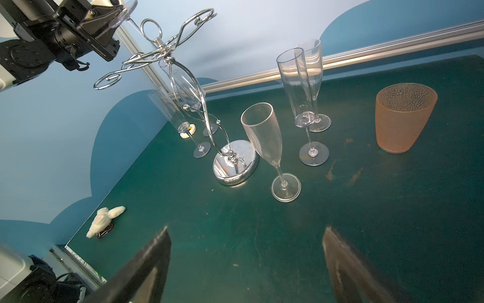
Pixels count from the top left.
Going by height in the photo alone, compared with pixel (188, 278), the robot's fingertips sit higher.
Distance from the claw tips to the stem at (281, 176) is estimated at 29.4 cm.
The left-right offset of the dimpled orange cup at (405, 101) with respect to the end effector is 31.5 cm right.
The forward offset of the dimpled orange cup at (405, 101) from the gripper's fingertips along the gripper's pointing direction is 25.4 cm.
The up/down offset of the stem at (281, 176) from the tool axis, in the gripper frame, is 15.0 cm down.
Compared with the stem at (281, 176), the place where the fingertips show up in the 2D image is lower.
